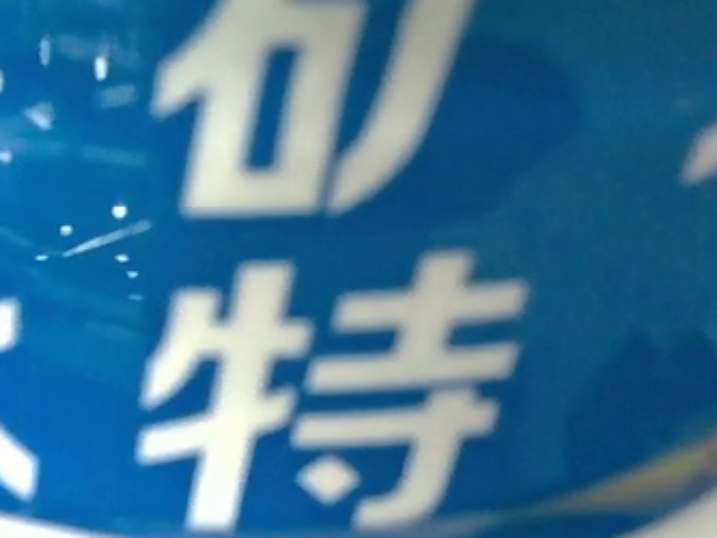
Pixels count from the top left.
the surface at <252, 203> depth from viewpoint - 0.05 m
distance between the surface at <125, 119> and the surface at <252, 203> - 0.01 m
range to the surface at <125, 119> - 0.05 m
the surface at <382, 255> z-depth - 0.05 m
